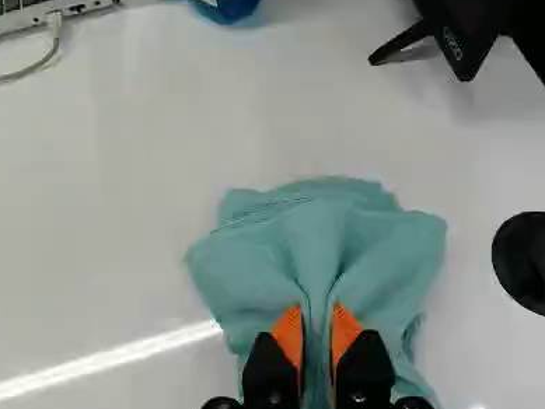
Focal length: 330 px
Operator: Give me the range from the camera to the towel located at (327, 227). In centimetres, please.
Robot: It's 19.6 centimetres away.
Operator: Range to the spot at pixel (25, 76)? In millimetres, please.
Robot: Approximately 378 millimetres.
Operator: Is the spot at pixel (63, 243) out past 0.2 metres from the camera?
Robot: Yes.
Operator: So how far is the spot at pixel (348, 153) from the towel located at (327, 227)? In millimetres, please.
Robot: 128 millimetres or so.
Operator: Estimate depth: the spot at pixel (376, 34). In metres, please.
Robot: I'd say 0.372 metres.
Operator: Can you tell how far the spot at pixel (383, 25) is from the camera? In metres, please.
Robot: The camera is 0.377 metres from the spot at pixel (383, 25).
